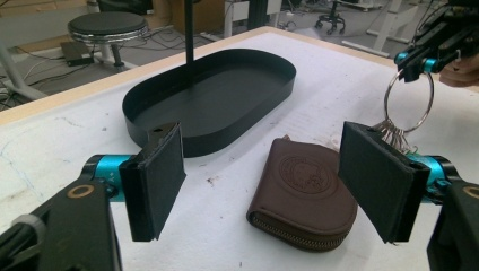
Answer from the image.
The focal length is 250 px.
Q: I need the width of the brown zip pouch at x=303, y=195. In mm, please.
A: About 83mm.
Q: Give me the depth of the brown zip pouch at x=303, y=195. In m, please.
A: Estimated at 0.210m.
